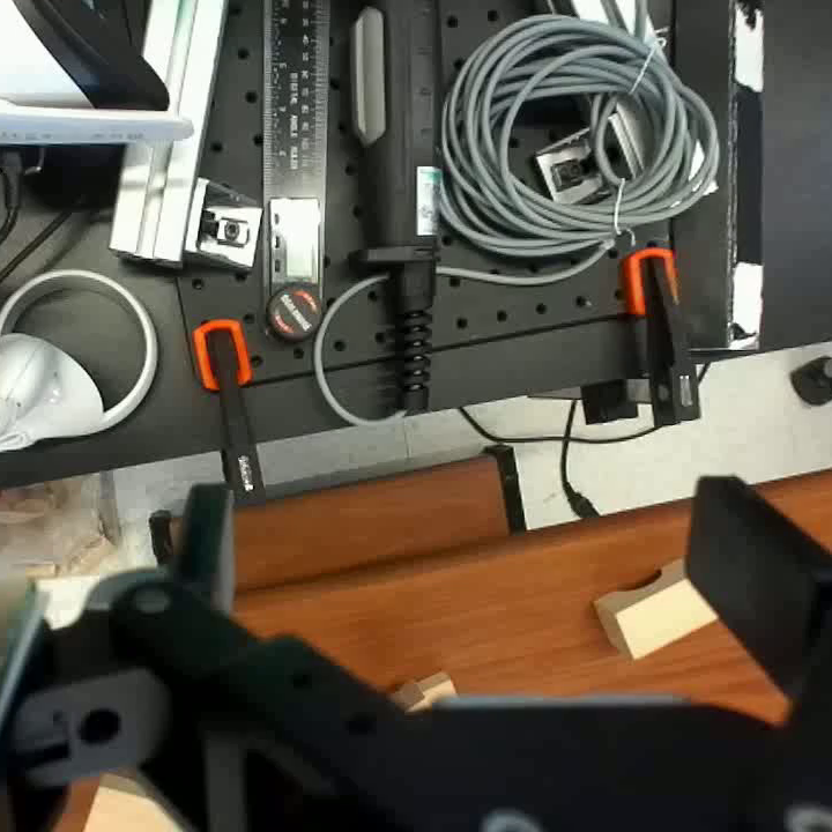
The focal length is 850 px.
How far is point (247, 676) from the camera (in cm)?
9.1
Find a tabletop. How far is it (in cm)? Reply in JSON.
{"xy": [528, 617], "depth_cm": 50.8}
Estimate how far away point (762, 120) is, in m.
0.542
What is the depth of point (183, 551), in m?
0.129
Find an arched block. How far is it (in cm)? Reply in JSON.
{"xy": [655, 615], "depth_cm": 48.8}
